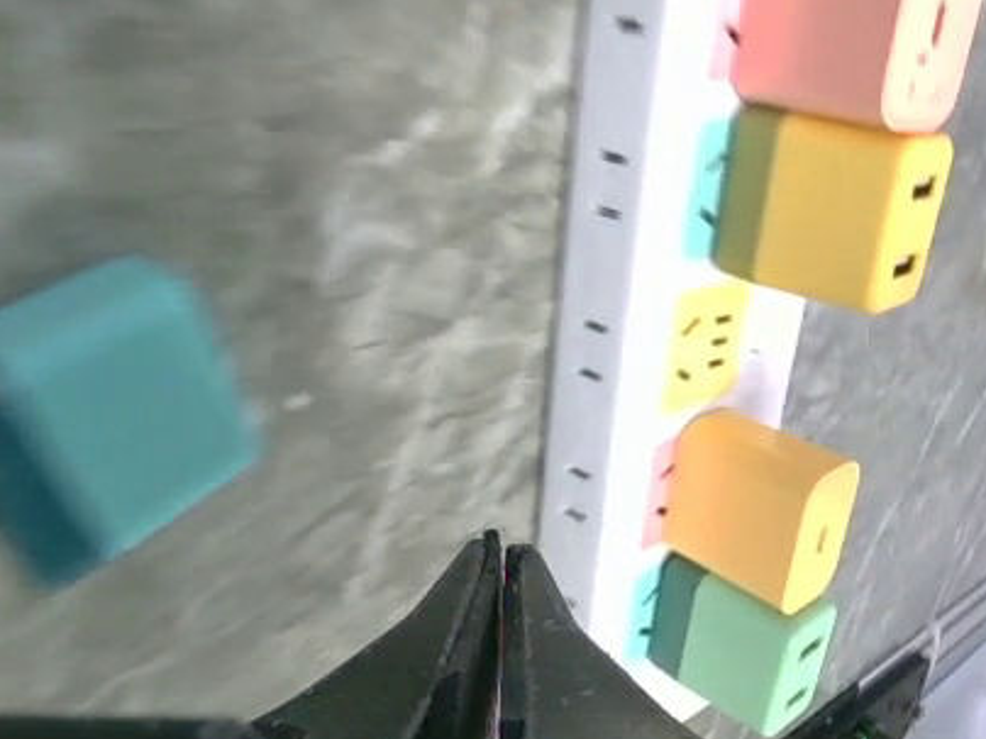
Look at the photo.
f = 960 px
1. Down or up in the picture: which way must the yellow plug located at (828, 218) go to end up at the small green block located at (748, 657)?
down
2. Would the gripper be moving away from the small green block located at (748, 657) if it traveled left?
yep
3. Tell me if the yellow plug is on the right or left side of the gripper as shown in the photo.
right
